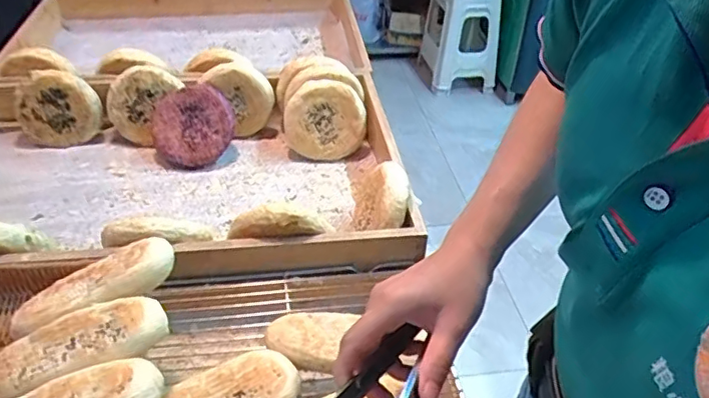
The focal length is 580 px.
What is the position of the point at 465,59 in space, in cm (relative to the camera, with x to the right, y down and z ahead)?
(51.7, -65.3, 272.5)

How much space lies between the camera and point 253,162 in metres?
0.88

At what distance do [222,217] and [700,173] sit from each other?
65.3 cm

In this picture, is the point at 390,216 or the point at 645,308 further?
the point at 390,216

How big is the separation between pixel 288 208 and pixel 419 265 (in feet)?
1.25

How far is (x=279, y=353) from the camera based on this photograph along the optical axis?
0.53 meters

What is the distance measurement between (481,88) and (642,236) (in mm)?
2702

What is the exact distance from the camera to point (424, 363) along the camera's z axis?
39.8 cm

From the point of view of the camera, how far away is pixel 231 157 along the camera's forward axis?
879 mm

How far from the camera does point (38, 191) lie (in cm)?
84.6

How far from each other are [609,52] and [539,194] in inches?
8.21

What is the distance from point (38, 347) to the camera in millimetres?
486

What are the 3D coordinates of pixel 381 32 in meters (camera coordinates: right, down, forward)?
(0.126, -0.795, 2.780)

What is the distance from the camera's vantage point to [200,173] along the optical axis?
0.85 m

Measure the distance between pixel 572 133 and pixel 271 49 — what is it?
3.104ft

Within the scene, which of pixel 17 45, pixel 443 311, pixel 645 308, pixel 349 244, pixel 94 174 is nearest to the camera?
pixel 645 308

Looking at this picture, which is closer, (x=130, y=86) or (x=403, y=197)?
(x=403, y=197)

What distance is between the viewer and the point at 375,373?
430 millimetres

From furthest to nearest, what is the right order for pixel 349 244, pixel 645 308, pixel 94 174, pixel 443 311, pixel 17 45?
pixel 17 45 > pixel 94 174 > pixel 349 244 > pixel 443 311 > pixel 645 308

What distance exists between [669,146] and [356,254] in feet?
1.44

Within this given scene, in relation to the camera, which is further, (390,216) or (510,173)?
(390,216)

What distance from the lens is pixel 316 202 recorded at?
799 millimetres

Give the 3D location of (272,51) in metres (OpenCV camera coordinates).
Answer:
(-0.162, -0.294, 1.160)
